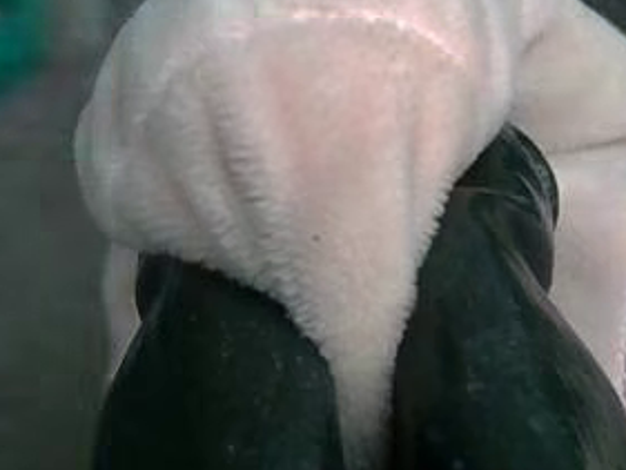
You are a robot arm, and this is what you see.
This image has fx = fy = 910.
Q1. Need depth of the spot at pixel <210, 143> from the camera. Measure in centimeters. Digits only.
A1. 6.2

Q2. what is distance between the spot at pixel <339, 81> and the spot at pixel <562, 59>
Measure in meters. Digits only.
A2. 0.061

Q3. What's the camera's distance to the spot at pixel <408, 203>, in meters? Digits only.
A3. 0.065

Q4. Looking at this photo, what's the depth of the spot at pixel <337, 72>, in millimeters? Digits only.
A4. 64

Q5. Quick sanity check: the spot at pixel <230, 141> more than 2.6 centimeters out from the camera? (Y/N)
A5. Y.

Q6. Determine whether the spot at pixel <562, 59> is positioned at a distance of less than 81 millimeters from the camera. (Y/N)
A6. N.

